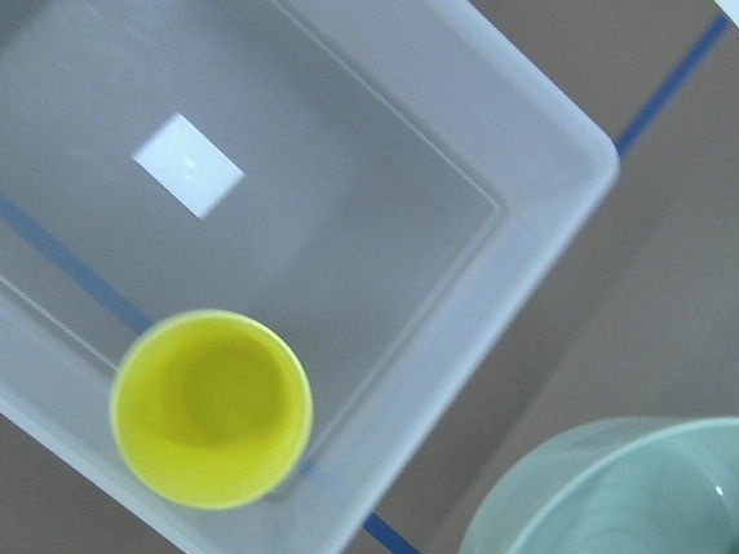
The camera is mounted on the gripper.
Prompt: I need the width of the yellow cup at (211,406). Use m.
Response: 0.083 metres.

